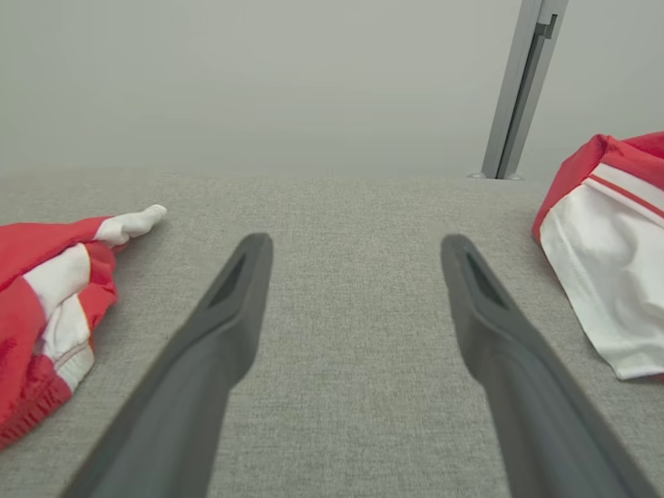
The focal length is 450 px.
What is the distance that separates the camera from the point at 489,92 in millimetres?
664

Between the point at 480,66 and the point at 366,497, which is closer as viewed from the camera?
the point at 366,497

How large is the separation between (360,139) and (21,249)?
21.30 inches

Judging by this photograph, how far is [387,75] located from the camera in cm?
65.6

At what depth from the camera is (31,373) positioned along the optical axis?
0.20 m

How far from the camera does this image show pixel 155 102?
27.39 inches

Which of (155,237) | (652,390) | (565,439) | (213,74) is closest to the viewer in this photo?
(565,439)

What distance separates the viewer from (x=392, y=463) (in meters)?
0.20

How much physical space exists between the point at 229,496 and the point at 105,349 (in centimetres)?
10.7

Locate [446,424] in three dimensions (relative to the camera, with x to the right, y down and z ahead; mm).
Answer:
(54, 82, 209)

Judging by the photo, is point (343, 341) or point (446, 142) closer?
point (343, 341)

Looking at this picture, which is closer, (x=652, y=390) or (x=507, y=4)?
(x=652, y=390)

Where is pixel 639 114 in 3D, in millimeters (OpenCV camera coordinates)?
(504, -219, 669)

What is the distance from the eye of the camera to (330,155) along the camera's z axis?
736mm

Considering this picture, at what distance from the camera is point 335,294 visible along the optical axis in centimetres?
27.9

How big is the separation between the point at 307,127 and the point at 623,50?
0.50 m

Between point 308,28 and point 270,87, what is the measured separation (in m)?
0.11

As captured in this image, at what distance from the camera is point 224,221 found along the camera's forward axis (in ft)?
1.14

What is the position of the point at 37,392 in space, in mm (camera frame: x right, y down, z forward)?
(-125, 61, 200)

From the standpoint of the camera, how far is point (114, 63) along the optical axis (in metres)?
0.66

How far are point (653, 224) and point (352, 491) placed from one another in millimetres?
215

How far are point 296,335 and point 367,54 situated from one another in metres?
0.52

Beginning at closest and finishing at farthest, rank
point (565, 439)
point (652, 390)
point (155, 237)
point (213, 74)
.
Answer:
point (565, 439)
point (652, 390)
point (155, 237)
point (213, 74)
